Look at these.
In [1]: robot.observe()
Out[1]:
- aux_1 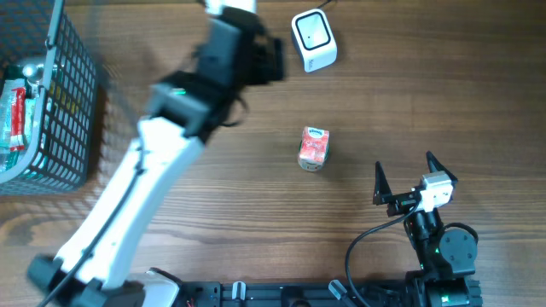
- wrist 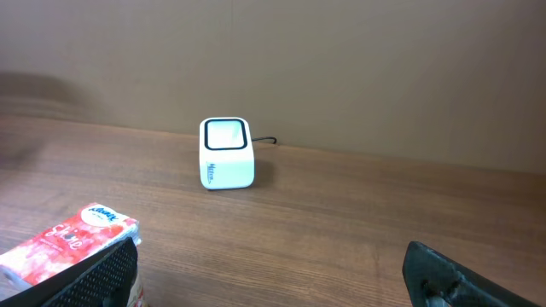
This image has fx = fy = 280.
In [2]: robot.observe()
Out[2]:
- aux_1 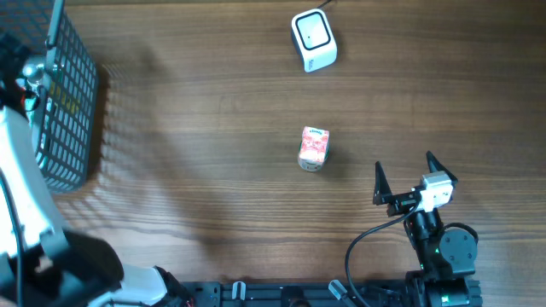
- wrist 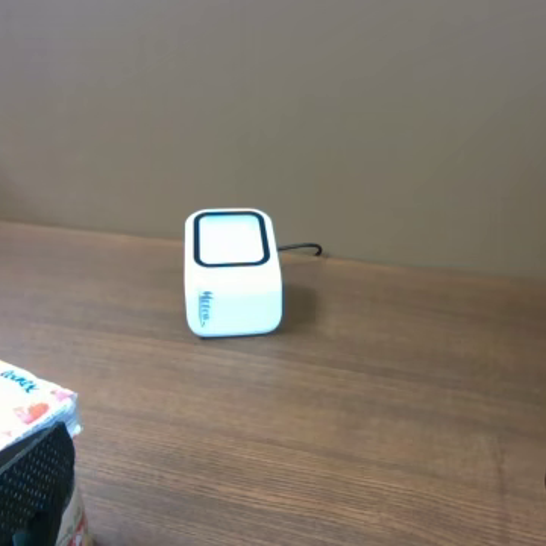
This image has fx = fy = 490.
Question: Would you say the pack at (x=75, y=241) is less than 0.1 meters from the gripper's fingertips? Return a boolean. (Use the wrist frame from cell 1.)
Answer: false

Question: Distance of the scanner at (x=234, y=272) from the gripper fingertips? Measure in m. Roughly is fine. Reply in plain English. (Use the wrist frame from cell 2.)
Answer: The straight-line distance between the gripper tips and the scanner at (x=234, y=272) is 0.37 meters.

